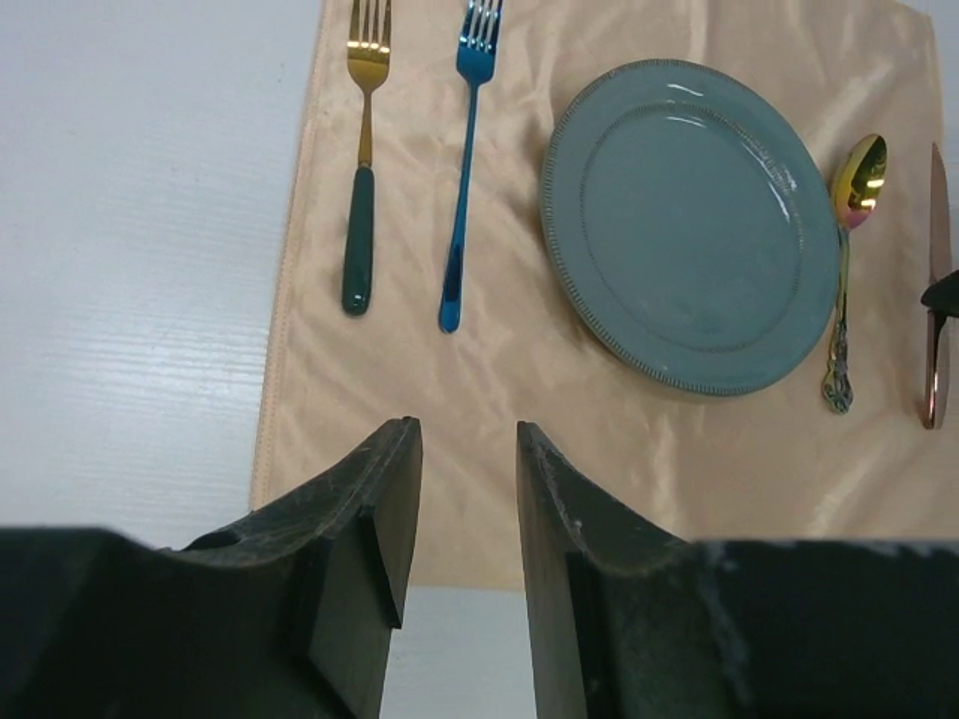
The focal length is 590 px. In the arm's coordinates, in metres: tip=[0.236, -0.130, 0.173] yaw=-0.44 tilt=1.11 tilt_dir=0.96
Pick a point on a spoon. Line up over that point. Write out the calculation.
Spoon: at (857, 183)
Spot straight below the gripper: (380, 453)
Offset right in the picture ≈ 0.326 m
Offset up in the picture ≈ 0.195 m
Picture right, in the arm's axes = (cos(yaw), sin(yaw)) = (cos(-0.44), sin(-0.44)) = (0.905, -0.426)
Picture up, in the arm's axes = (-sin(yaw), cos(yaw)) = (0.426, 0.905)
Move = offset right × picture right + offset up × picture up = 0.326 × (0.905, -0.426) + 0.195 × (0.426, 0.905) = (0.378, 0.038) m
Target = tip + move = (0.236, -0.130) + (0.378, 0.038) = (0.614, -0.092) m
Distance to move = √(0.378² + 0.038²) = 0.380 m
Lined up to begin with (within 0.02 m)? 0.380 ≥ 0.02, so no
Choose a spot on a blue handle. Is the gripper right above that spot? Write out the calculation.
Blue handle: at (451, 306)
Spot straight below the gripper: (380, 453)
Offset right in the picture ≈ 0.034 m
Offset up in the picture ≈ 0.080 m
Picture right, in the arm's axes = (cos(yaw), sin(yaw)) = (cos(-0.44), sin(-0.44)) = (0.905, -0.426)
Picture up, in the arm's axes = (-sin(yaw), cos(yaw)) = (0.426, 0.905)
Move = offset right × picture right + offset up × picture up = 0.034 × (0.905, -0.426) + 0.080 × (0.426, 0.905) = (0.065, 0.058) m
Target = tip + move = (0.236, -0.130) + (0.065, 0.058) = (0.301, -0.072) m
Distance to move = √(0.065² + 0.058²) = 0.087 m
Lined up (within 0.02 m)? 0.087 ≥ 0.02, so no
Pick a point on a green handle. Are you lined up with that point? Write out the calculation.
Green handle: at (357, 262)
Spot straight below the gripper: (380, 453)
Offset right in the picture ≈ -0.018 m
Offset up in the picture ≈ 0.098 m
Picture right, in the arm's axes = (cos(yaw), sin(yaw)) = (cos(-0.44), sin(-0.44)) = (0.905, -0.426)
Picture up, in the arm's axes = (-sin(yaw), cos(yaw)) = (0.426, 0.905)
Move = offset right × picture right + offset up × picture up = -0.018 × (0.905, -0.426) + 0.098 × (0.426, 0.905) = (0.025, 0.096) m
Target = tip + move = (0.236, -0.130) + (0.025, 0.096) = (0.261, -0.034) m
Distance to move = √(0.025² + 0.096²) = 0.099 m
Lined up (within 0.02 m)? 0.099 ≥ 0.02, so no
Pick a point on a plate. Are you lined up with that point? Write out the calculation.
Plate: at (691, 225)
Spot straight below the gripper: (380, 453)
Offset right in the picture ≈ 0.191 m
Offset up in the picture ≈ 0.150 m
Picture right, in the arm's axes = (cos(yaw), sin(yaw)) = (cos(-0.44), sin(-0.44)) = (0.905, -0.426)
Picture up, in the arm's axes = (-sin(yaw), cos(yaw)) = (0.426, 0.905)
Move = offset right × picture right + offset up × picture up = 0.191 × (0.905, -0.426) + 0.150 × (0.426, 0.905) = (0.237, 0.054) m
Target = tip + move = (0.236, -0.130) + (0.237, 0.054) = (0.473, -0.076) m
Distance to move = √(0.237² + 0.054²) = 0.243 m
Lined up (within 0.02 m)? 0.243 ≥ 0.02, so no
